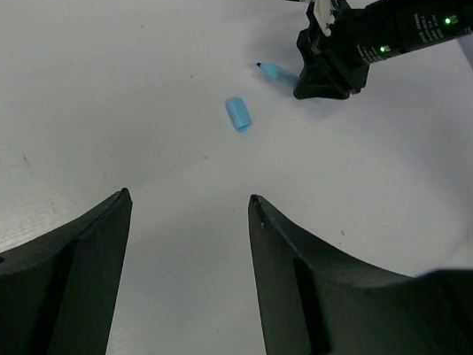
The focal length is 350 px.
### Fingertips: closer than 19 cm to the light blue pen cap at <236, 109>? Answer yes or no.
No

